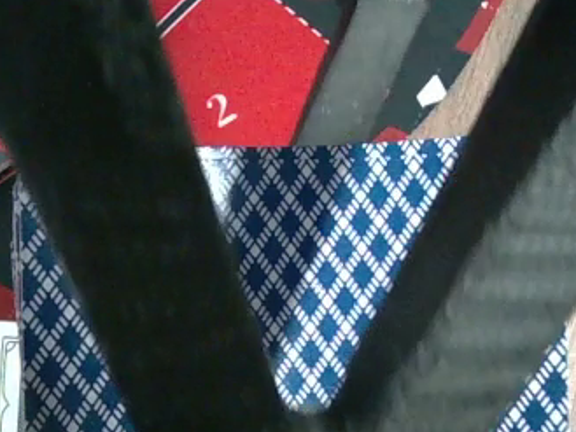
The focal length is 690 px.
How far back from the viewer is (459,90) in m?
0.289

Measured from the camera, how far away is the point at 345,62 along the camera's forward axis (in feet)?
0.368

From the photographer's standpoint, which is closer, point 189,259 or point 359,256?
point 189,259

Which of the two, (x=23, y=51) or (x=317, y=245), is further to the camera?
(x=317, y=245)

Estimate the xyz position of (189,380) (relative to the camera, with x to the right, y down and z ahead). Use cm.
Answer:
(-0.6, 1.1, 4.4)

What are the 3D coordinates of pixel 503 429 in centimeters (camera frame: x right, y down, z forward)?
(2.3, 2.3, 7.2)

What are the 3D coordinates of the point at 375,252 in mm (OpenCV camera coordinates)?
(10, 4, 78)

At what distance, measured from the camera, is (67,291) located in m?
0.072

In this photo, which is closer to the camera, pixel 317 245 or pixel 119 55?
pixel 119 55

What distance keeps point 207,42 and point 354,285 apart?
24.2cm

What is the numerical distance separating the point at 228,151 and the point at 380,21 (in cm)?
4.6

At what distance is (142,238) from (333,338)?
0.041m

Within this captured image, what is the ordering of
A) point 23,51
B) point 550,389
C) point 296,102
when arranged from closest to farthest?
point 23,51 → point 550,389 → point 296,102

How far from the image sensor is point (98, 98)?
36mm

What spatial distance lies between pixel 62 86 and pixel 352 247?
1.85 inches

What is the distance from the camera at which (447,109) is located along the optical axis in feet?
0.946

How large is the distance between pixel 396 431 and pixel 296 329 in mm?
31

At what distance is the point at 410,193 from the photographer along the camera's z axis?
78 mm

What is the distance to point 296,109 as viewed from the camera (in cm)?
29.2

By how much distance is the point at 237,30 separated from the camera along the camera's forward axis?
30.0 cm

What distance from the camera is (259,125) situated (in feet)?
0.962

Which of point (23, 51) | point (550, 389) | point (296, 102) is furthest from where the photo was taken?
point (296, 102)
